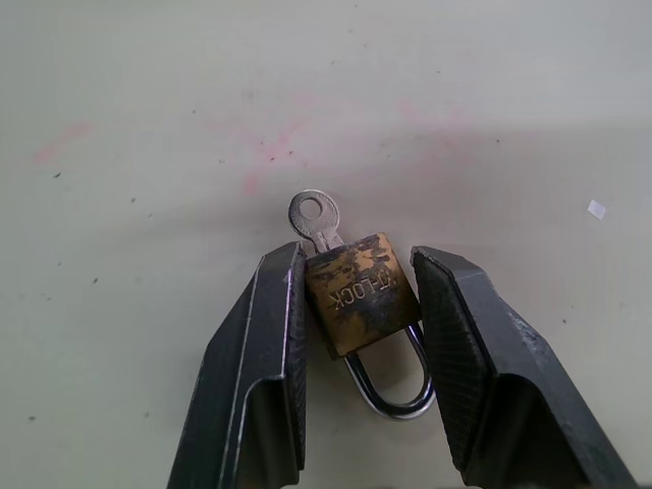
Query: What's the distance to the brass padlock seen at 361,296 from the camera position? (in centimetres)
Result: 9.3 centimetres
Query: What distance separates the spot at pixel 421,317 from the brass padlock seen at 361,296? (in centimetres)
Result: 1.5 centimetres
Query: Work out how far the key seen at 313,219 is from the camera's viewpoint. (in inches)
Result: 4.5 inches
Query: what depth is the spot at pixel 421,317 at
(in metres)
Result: 0.094 metres
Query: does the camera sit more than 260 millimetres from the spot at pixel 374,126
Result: no
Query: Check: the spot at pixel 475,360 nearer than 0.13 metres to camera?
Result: yes
